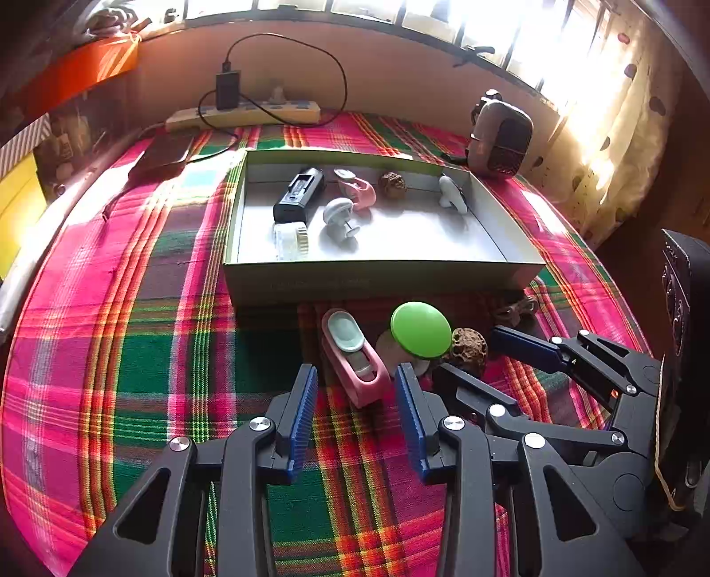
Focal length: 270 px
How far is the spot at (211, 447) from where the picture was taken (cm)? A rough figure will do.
It's roughly 7 centimeters from the lens.
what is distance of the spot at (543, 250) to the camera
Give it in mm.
About 278 millimeters.
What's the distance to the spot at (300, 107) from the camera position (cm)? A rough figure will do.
Maybe 35 centimeters.
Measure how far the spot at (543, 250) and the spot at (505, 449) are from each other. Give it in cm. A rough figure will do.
Somewhere around 30 centimeters.
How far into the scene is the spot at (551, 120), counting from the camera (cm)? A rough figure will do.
Its depth is about 50 centimeters.
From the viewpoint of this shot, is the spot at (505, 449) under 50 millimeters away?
No.
